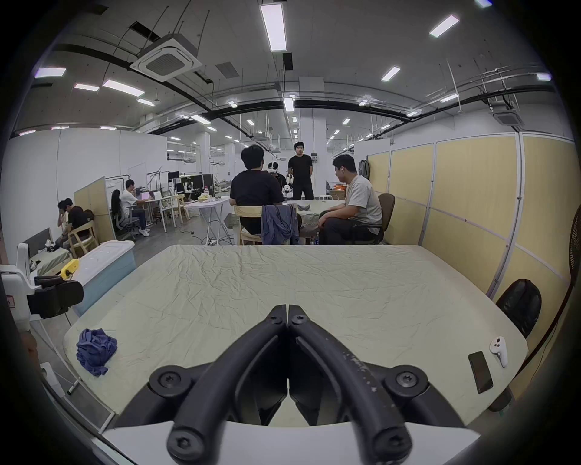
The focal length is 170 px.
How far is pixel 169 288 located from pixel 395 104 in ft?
28.214

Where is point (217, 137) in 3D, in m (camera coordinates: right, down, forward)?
(-3.581, -4.624, 7.047)

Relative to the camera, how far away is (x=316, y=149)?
607.6cm

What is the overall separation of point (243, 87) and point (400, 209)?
24.056 feet

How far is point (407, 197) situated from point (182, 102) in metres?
8.417

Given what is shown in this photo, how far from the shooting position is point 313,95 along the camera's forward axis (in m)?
5.159

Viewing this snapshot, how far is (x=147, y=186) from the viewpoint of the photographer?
3.901 meters

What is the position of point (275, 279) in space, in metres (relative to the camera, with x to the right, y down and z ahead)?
(-0.073, 0.221, 0.788)

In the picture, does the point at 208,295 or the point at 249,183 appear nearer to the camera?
the point at 208,295

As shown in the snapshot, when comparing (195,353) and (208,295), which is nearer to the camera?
(195,353)

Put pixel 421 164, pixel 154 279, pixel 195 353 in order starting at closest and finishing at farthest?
pixel 195 353
pixel 154 279
pixel 421 164

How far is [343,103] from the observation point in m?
4.862

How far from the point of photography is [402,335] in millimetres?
421

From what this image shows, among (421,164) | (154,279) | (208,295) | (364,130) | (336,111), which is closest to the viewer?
(208,295)

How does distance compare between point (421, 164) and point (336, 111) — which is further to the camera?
point (336, 111)

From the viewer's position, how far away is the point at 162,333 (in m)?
0.428

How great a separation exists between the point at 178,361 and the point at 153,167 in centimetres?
660.1

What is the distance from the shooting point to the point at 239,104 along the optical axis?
5230mm

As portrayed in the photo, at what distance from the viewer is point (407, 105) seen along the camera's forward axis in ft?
16.956

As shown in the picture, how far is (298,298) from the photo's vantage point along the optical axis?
0.660m

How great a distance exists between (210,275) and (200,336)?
40.1 cm

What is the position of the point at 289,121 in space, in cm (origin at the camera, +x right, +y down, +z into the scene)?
(-4.5, -486.9, 650.4)

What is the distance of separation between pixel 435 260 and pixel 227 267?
1285 mm
